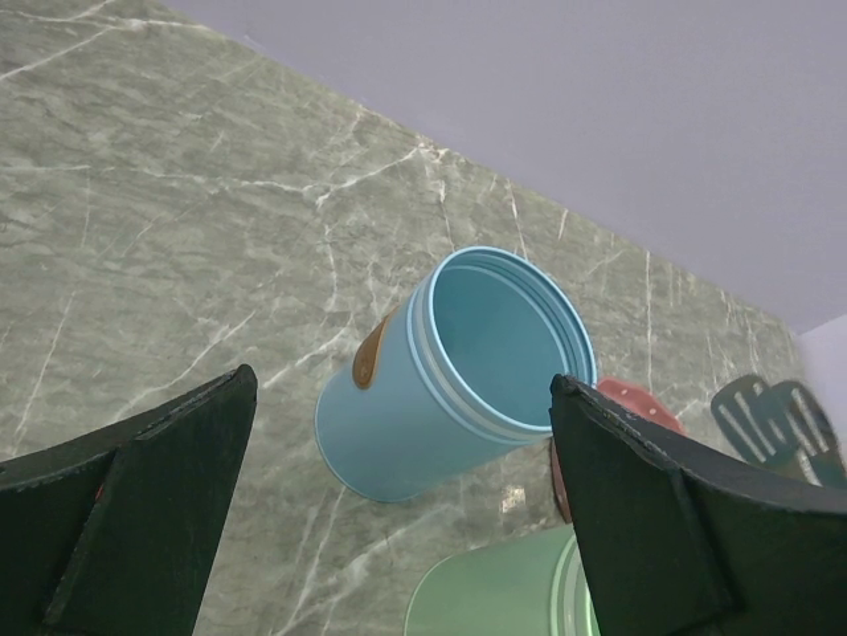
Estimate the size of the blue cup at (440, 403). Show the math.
Actual size ≈ 18.3 cm
Endpoints: (355, 491), (555, 286)
Apparent size = √((555 - 355)² + (491 - 286)²) = 286 px
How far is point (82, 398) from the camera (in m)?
0.290
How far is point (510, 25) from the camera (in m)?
0.483
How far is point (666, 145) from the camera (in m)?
0.583
